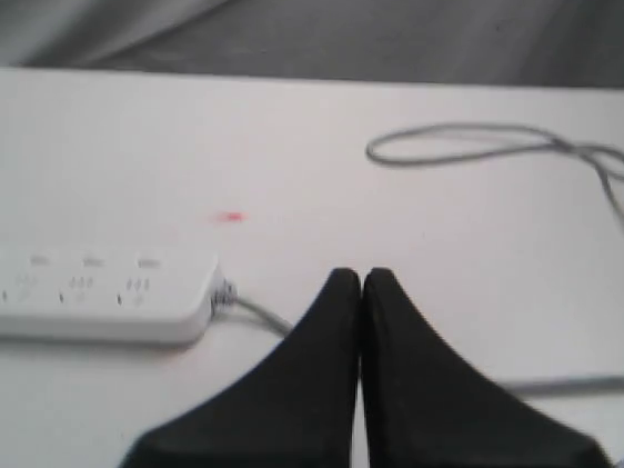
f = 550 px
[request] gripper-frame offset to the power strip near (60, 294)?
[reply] Left 0.201 meters, down 0.130 meters, forward 0.231 meters.
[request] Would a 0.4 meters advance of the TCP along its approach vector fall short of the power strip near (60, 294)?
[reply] Nope.
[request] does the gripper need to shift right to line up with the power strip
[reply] Nope.
